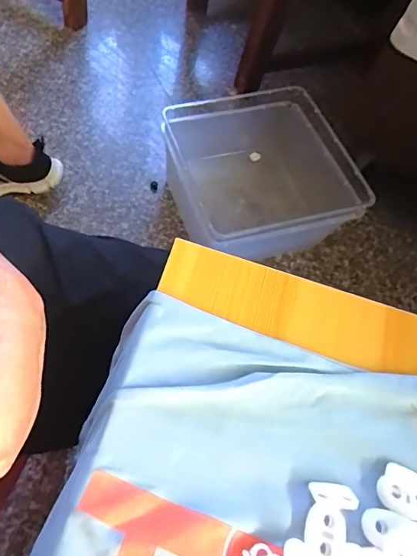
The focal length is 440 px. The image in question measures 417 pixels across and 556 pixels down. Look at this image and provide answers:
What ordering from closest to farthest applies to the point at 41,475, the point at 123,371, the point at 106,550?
the point at 106,550
the point at 123,371
the point at 41,475

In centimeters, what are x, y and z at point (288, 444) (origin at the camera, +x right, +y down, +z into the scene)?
(3.3, 7.4, 21.3)

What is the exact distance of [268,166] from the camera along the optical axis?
0.998 metres

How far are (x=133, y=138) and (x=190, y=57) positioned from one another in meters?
0.335

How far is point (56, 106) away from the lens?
1.021 metres

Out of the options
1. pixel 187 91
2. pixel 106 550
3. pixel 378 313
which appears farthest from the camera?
pixel 187 91

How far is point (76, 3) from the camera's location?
3.721ft

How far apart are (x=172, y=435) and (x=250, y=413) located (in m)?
0.038

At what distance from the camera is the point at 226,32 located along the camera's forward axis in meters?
1.313

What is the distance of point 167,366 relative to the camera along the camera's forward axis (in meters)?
0.215

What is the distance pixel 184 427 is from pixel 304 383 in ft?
0.204

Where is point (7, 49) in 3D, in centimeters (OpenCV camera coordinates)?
(-55.6, -62.7, 108.9)

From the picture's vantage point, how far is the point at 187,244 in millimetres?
253

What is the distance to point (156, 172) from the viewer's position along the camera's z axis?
38.98 inches

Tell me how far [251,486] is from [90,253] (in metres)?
0.192

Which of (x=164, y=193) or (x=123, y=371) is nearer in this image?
(x=123, y=371)

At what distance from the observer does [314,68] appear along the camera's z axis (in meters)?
1.277

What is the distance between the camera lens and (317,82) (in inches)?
51.24

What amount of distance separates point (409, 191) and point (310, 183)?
0.702 ft

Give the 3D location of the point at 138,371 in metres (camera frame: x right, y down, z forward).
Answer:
(-0.036, 0.045, 0.213)

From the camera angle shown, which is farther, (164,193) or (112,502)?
(164,193)

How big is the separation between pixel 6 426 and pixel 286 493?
13.3 centimetres

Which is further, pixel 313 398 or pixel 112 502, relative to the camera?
pixel 313 398
